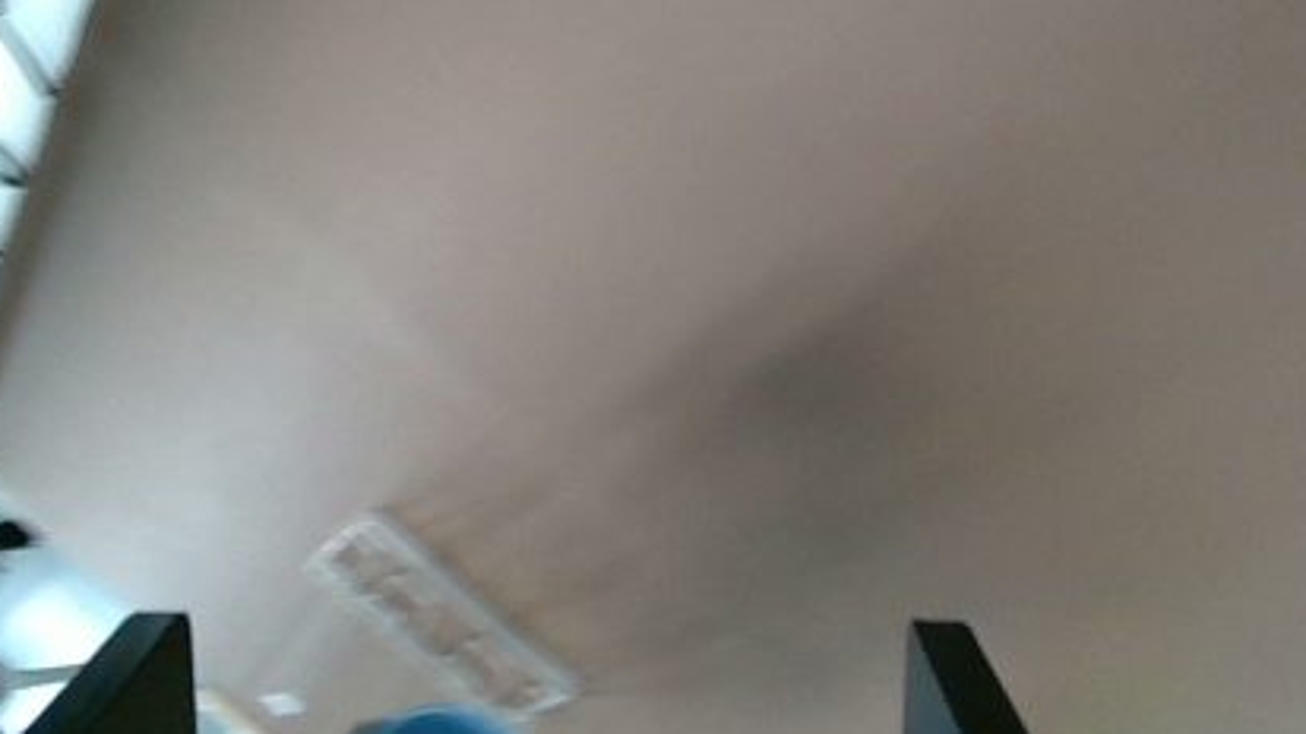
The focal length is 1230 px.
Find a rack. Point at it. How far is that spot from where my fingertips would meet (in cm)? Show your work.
Where the fingertips would meet: at (563, 646), depth ~ 16.4 cm
Rack: at (441, 609), depth ~ 105.6 cm
Forward = object depth - fingertip depth = 105.6 - 16.4 = 89.2 cm
Right of the fingertips ~ -16.4 cm
Down from the fingertips ~ 29.3 cm
Distance = sqrt(forward**2 + right**2 + down**2) = sqrt(89.2**2 + (-16.4)**2 + 29.3**2) = 95.3 cm
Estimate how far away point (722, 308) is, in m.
0.708
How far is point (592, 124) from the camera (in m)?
0.671
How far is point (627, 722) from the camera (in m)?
1.030
